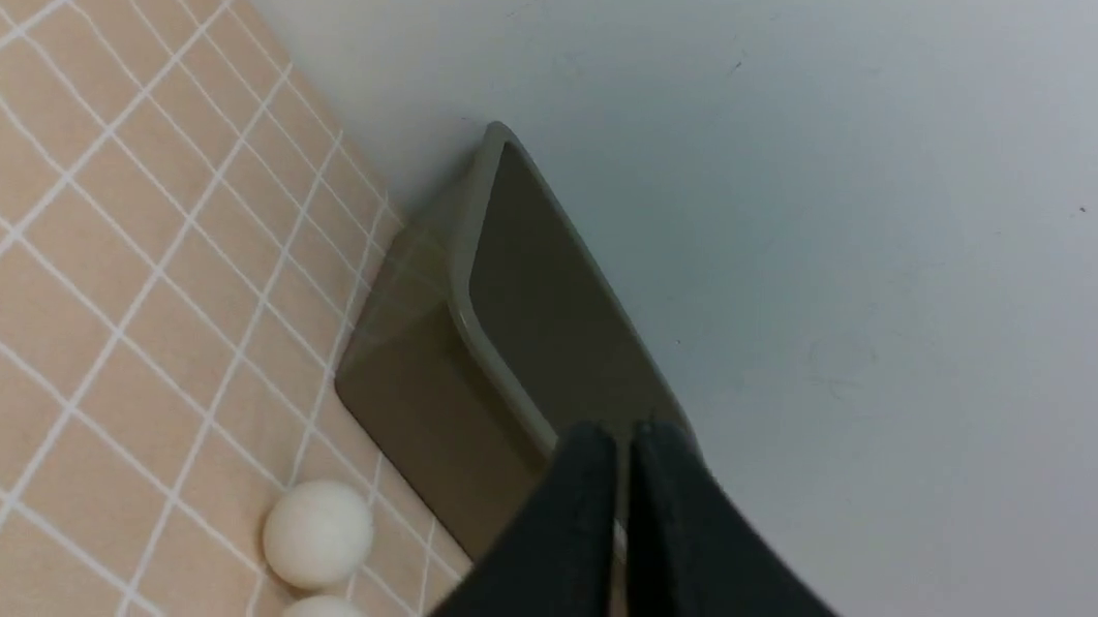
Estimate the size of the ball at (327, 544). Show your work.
Physical size ≈ 3.9 cm
Opposite edges: (281, 498), (354, 571)
Apparent size = √((354 - 281)² + (571 - 498)²) = 103 px
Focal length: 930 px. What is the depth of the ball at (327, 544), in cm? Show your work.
Depth = focal length · physical size / apparent size = 930 · 3.9 / 103 = 35.2 cm
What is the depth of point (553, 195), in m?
0.606
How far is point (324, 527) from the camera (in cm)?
34.5
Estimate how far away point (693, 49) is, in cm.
56.8
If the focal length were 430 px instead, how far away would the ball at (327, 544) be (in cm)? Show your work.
Depth = focal length · physical size / apparent size = 430 · 3.9 / 103 = 16.3 cm
